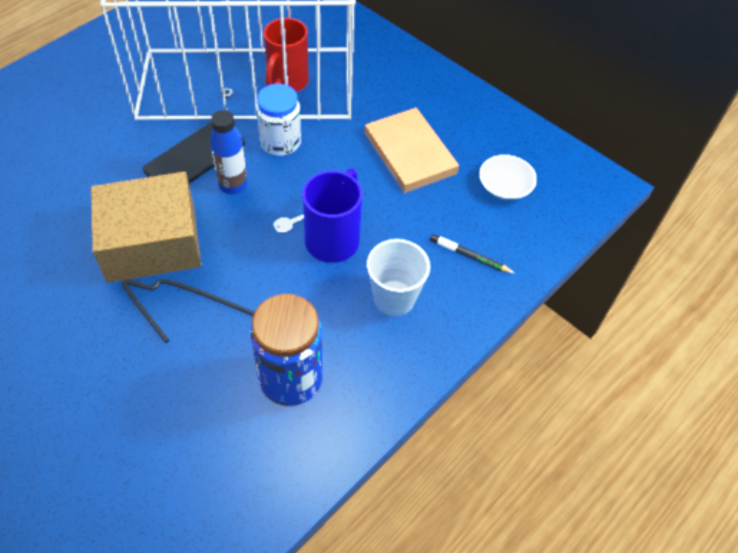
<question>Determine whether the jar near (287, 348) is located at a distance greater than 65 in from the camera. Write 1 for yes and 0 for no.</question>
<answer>0</answer>
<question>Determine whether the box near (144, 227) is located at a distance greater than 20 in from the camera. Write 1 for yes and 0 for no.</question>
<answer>1</answer>
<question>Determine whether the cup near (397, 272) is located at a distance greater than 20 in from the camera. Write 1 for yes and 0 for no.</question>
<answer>1</answer>
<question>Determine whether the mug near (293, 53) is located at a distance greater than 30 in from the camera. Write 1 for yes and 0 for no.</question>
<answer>1</answer>
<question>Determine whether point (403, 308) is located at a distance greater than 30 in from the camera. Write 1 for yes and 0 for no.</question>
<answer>1</answer>
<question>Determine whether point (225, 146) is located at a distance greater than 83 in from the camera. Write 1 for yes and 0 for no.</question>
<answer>0</answer>
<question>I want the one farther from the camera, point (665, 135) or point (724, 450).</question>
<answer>Point (724, 450)</answer>
